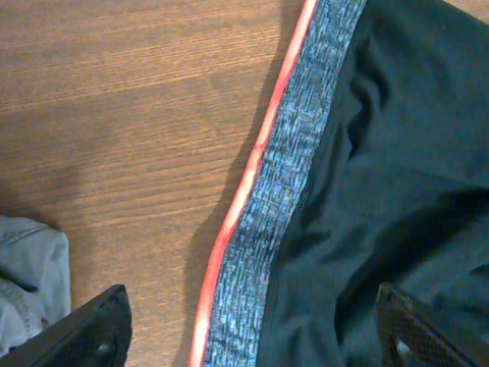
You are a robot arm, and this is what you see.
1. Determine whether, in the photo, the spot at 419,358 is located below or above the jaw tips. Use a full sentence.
In the photo, the spot at 419,358 is below the jaw tips.
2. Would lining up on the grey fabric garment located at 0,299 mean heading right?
No
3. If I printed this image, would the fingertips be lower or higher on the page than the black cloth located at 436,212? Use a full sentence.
In the image, the fingertips appear lower than the black cloth located at 436,212.
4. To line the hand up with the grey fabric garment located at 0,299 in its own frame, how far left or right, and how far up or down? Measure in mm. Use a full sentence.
In the end effector's frame, pointing the fingers straight at the grey fabric garment located at 0,299 calls for a shift of 145 mm left and 69 mm down.
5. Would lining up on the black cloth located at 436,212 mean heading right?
Yes
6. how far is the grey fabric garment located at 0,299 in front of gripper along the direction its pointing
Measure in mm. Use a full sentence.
In the pointing direction, the distance still to close between the jaws and the grey fabric garment located at 0,299 is 68 mm.
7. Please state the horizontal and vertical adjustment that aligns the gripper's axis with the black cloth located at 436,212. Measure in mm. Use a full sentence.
The alignment correction needed for the black cloth located at 436,212 in the gripper's own frame is 137 mm right and 56 mm down.
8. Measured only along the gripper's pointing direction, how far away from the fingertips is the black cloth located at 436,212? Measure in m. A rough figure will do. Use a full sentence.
The remaining forward travel before the fingers are even with the black cloth located at 436,212 is 0.14 m.
